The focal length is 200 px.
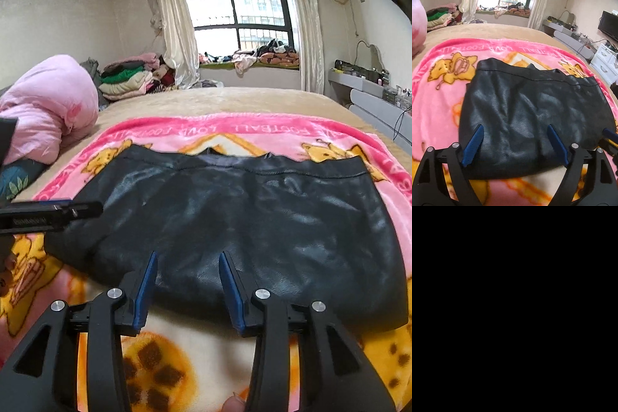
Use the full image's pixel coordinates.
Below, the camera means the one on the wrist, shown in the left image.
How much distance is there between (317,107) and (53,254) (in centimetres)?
117.0

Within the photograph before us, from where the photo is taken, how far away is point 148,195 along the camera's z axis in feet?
0.843

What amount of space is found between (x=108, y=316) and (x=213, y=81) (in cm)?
270.3

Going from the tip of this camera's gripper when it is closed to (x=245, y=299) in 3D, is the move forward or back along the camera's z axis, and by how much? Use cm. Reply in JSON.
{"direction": "back", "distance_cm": 5.4}

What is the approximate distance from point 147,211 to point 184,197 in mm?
51

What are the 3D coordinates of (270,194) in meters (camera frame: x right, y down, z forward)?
(0.080, -0.014, 0.232)

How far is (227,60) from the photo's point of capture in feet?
7.172

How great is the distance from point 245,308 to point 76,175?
53.9 centimetres

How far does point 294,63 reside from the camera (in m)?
1.902

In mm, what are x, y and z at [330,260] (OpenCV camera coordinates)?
(114, 48, 145)

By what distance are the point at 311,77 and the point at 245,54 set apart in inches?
38.82

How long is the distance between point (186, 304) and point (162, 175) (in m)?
0.194

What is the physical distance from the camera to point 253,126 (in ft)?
1.785

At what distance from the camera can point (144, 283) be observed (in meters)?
0.083

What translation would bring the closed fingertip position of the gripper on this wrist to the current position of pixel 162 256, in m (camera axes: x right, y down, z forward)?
(-0.031, 0.012, 0.053)

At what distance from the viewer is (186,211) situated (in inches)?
8.96

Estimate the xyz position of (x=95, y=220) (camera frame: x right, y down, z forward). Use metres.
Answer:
(-0.146, 0.020, 0.229)

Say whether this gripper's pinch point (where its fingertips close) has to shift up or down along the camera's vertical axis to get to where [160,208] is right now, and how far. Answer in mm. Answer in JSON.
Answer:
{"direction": "up", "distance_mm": 36}

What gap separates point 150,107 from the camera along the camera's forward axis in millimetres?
1065

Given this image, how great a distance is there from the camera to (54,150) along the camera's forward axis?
59.9cm

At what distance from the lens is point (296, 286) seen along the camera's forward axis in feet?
0.452

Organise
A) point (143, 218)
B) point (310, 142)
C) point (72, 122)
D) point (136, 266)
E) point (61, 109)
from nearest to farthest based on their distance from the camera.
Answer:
point (136, 266)
point (143, 218)
point (310, 142)
point (61, 109)
point (72, 122)

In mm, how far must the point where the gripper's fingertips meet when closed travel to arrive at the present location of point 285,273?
86

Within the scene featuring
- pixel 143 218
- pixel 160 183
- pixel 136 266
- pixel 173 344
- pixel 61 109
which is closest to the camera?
pixel 173 344

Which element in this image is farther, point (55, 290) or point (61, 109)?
point (61, 109)

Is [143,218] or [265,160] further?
[265,160]

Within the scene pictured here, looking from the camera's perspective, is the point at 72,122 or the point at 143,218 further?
the point at 72,122
